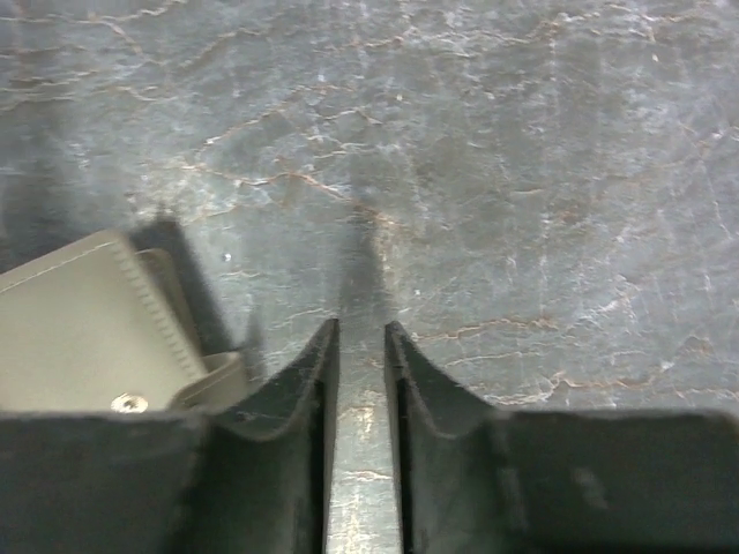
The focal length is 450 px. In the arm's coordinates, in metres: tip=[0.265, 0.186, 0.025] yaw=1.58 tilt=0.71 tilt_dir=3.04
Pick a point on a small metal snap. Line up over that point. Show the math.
Small metal snap: pixel (127, 403)
Where the gripper would land: (357, 320)
Error right in the image ≈ -0.073 m
Error up in the image ≈ -0.018 m
Image right, in the arm's axes = (cos(yaw), sin(yaw)) = (cos(1.58), sin(1.58)) = (-0.009, 1.000)
Image up, in the arm's axes = (-sin(yaw), cos(yaw)) = (-1.000, -0.009)
Move = error right · image right + error up · image up = -0.073 · (-0.009, 1.000) + (-0.018) · (-1.000, -0.009) = (0.019, -0.073) m
Target = tip + move = (0.265, 0.186) + (0.019, -0.073) = (0.284, 0.113) m
Distance to move = √(0.019² + (-0.073)²) = 0.075 m
Lined up already (within 0.02 m)? 0.075 ≥ 0.02, so no
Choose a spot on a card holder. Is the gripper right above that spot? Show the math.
Card holder: pixel (98, 335)
Where the gripper would land: (357, 320)
Error right in the image ≈ -0.078 m
Error up in the image ≈ 0.005 m, ignoring height (the point only appears below the landing spot because of the viewpoint)
Image right, in the arm's axes = (cos(yaw), sin(yaw)) = (cos(1.58), sin(1.58)) = (-0.009, 1.000)
Image up, in the arm's axes = (-sin(yaw), cos(yaw)) = (-1.000, -0.009)
Move = error right · image right + error up · image up = -0.078 · (-0.009, 1.000) + 0.005 · (-1.000, -0.009) = (-0.004, -0.078) m
Target = tip + move = (0.265, 0.186) + (-0.004, -0.078) = (0.261, 0.108) m
Distance to move = √((-0.004)² + (-0.078)²) = 0.078 m
Lined up (within 0.02 m)? 0.078 ≥ 0.02, so no
